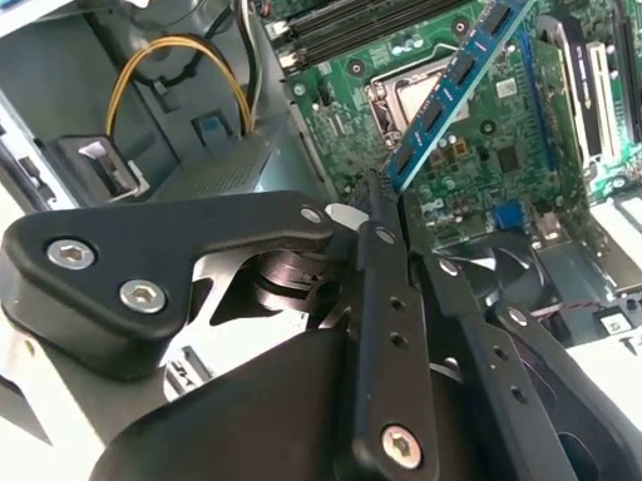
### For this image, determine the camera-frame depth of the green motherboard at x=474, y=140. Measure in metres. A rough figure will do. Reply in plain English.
The depth is 0.36 metres.

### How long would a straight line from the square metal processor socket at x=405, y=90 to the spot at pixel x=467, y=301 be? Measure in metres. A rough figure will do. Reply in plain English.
That's roughly 0.26 metres.

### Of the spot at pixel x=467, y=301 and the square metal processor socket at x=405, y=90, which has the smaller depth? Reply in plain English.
The closer one is the spot at pixel x=467, y=301.

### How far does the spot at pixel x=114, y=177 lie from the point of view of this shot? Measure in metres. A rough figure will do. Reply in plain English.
Roughly 0.25 metres.

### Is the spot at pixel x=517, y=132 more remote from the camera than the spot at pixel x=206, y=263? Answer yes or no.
yes

